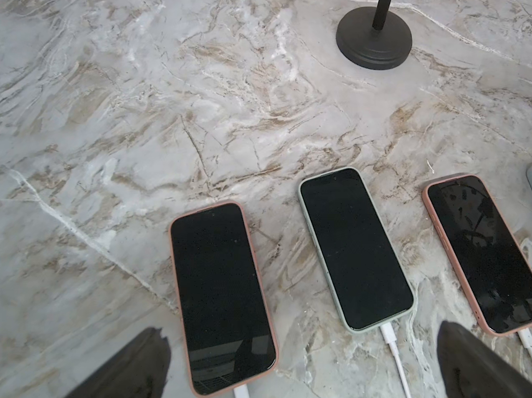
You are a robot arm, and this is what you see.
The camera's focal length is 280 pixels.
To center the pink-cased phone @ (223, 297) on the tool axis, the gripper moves 3 in to the left and 4 in down.
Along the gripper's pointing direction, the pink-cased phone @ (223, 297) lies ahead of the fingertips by 5 in.
